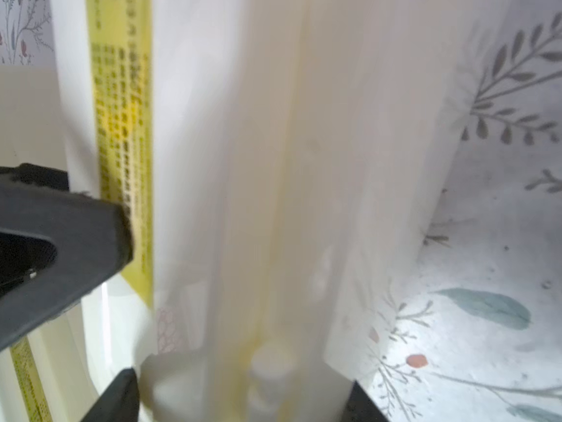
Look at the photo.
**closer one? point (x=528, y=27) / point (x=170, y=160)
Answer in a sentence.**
Point (x=528, y=27) and point (x=170, y=160) differ in depth, and the closer of them is point (x=170, y=160).

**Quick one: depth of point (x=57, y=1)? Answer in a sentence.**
The range from the camera to point (x=57, y=1) is 7.2cm.

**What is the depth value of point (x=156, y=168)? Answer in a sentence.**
Point (x=156, y=168) has a depth from the camera of 7.1cm.

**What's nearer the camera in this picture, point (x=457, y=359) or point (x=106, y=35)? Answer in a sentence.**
Measured from the camera, the closer of point (x=457, y=359) and point (x=106, y=35) is point (x=106, y=35).

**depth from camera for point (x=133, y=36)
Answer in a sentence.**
The distance from the camera to point (x=133, y=36) is 6.0cm.

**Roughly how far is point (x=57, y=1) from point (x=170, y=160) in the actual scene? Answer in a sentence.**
The Euclidean distance from point (x=57, y=1) to point (x=170, y=160) measures 4.8cm.

